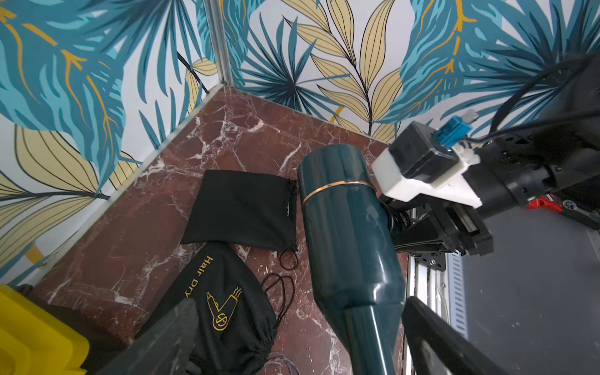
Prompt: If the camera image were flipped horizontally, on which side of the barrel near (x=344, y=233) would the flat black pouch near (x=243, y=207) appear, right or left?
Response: right

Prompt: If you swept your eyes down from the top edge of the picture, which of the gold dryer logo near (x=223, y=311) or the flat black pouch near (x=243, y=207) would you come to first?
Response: the flat black pouch

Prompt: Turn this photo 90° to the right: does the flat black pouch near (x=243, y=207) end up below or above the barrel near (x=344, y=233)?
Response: above

